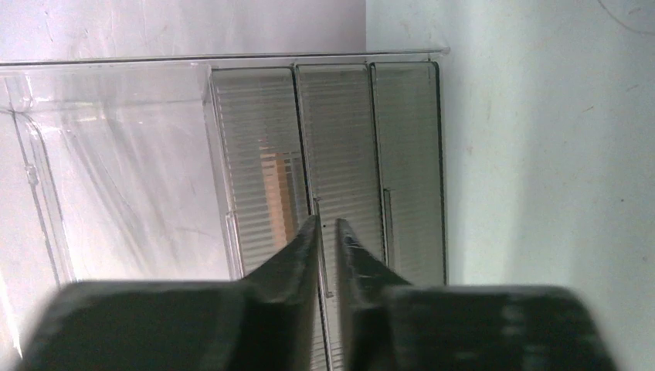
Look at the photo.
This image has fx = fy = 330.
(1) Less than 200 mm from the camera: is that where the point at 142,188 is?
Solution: Nope.
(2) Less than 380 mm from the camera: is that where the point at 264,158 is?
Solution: Yep.
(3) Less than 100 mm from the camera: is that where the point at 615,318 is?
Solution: Nope.
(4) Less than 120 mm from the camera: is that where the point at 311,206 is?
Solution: Nope.
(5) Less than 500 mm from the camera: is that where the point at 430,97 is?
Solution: Yep.
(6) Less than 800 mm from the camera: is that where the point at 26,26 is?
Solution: Yep.
